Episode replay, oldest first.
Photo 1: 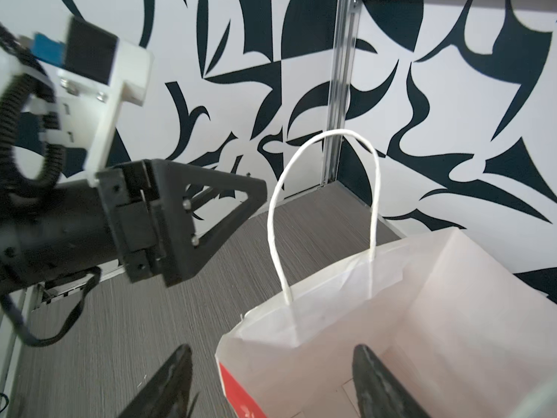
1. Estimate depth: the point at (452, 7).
14.5 in
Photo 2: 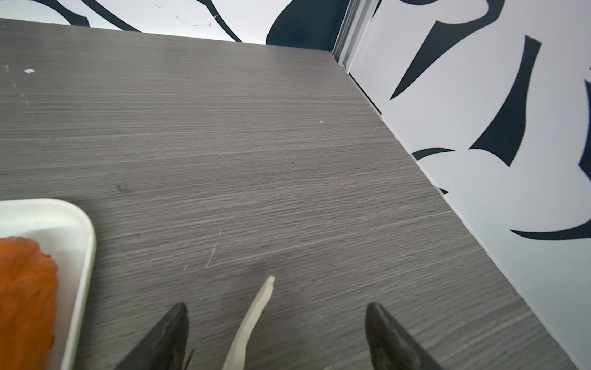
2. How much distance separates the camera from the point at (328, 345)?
6.0 in
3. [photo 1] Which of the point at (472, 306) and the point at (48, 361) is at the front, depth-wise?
The point at (472, 306)
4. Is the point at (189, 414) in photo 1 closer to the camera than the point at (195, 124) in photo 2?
No
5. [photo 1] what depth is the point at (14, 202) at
5.5 in
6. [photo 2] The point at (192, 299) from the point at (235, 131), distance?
6.1 in
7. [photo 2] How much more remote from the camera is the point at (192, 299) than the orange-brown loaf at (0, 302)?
2.0 in
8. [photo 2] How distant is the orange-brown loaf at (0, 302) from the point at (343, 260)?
7.4 in
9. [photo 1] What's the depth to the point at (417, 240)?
8.2 in
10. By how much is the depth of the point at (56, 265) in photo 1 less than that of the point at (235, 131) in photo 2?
3.7 in
